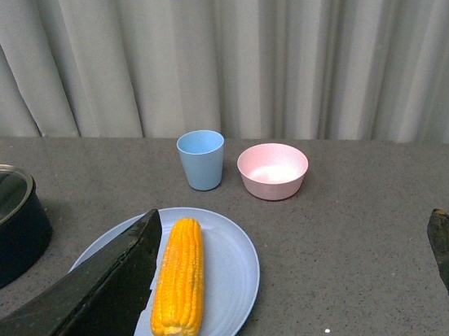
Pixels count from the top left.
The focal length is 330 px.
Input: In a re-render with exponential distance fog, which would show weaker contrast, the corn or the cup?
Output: The cup
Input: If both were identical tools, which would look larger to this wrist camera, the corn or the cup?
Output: The corn
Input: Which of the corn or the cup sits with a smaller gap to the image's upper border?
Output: The cup
